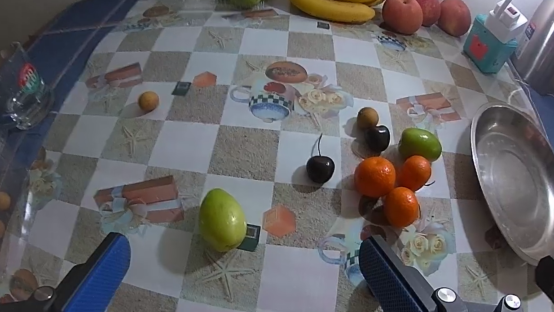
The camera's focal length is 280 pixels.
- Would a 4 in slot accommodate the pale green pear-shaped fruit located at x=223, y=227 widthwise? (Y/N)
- Y
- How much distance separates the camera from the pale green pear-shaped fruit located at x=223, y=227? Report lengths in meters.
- The depth is 0.213 m.
